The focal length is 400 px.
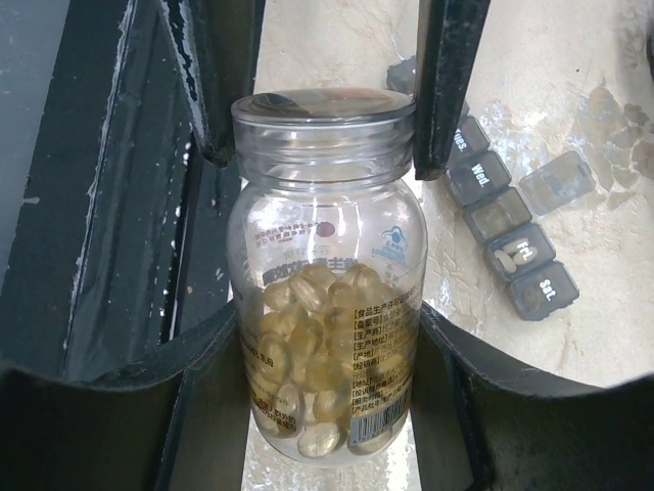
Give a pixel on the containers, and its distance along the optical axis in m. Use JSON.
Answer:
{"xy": [506, 230], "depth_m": 0.268}

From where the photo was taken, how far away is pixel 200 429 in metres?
0.083

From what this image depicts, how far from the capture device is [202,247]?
285mm

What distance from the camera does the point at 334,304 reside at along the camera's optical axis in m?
0.090

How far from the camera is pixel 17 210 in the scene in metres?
0.280

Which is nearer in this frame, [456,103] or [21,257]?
[456,103]

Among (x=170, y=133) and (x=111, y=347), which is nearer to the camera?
(x=111, y=347)

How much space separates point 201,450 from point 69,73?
328 mm

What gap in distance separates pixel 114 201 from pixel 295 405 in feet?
0.804

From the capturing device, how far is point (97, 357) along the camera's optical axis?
26.4 cm

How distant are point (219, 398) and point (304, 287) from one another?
0.034m

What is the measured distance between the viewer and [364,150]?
0.077 meters

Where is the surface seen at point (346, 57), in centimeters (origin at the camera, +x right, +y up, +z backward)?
(0.9, 15.0, -31.0)

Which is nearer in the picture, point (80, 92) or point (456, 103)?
point (456, 103)

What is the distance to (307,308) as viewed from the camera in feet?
0.300

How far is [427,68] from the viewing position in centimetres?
7.2

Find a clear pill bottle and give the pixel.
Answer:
[327, 256]

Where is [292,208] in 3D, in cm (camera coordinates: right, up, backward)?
(-0.9, 0.9, -8.5)

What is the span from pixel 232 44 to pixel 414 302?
0.073 m
